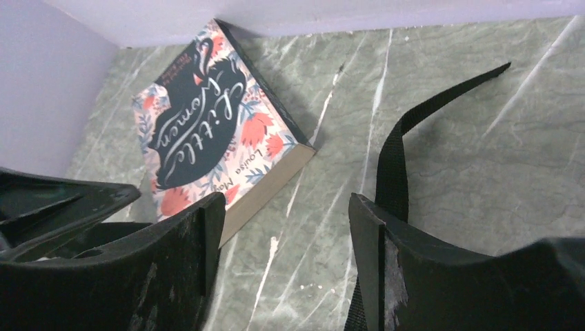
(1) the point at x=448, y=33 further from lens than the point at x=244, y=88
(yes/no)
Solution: no
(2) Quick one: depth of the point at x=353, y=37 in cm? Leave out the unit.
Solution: 21.5
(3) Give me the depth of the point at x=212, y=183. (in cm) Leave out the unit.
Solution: 22.3
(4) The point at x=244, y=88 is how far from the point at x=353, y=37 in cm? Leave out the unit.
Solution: 9.1
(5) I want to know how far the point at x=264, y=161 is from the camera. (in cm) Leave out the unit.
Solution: 20.2
